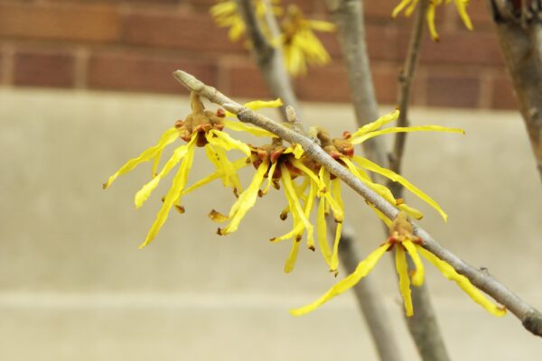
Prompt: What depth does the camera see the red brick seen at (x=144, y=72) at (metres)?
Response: 1.86 metres.

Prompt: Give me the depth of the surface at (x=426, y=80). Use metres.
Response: 1.93 metres.

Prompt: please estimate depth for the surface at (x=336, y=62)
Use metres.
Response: 1.90 metres.

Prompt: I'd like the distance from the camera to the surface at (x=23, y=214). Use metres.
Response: 1.80 metres.

